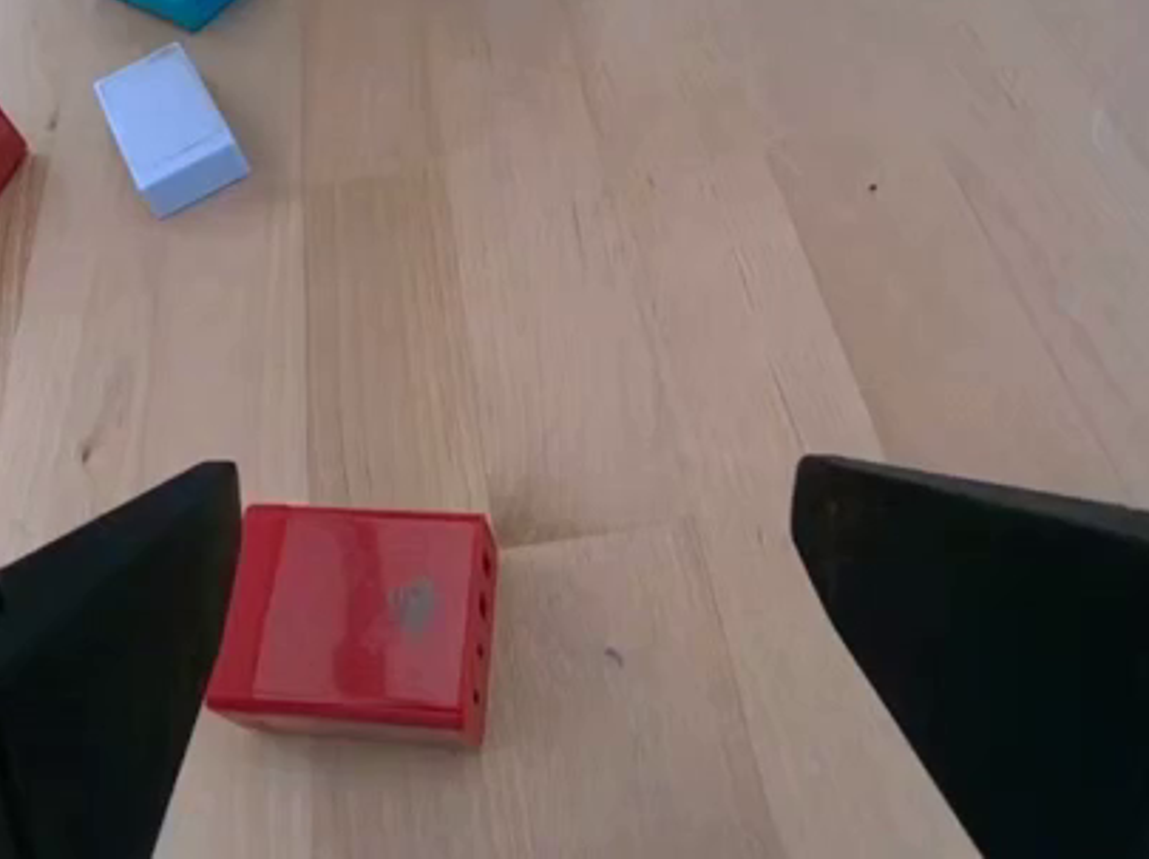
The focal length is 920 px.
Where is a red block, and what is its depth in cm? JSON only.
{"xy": [364, 619], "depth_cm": 19.1}
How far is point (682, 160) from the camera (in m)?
0.277
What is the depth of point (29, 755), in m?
0.063
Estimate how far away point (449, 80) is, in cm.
31.4
